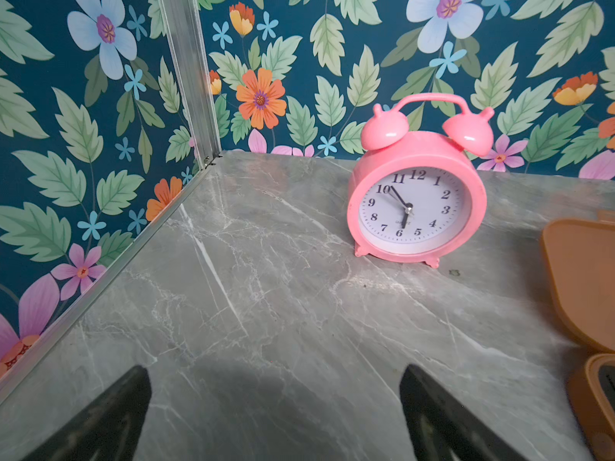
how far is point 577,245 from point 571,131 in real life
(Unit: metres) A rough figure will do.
0.23m

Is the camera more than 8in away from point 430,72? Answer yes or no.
yes

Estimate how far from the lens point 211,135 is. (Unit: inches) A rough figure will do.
Estimated at 18in.

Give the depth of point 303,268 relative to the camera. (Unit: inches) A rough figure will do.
Close to 10in.

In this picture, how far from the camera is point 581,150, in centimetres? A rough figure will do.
It's roughly 39cm from the lens.

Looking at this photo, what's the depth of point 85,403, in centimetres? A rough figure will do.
That's 16cm.

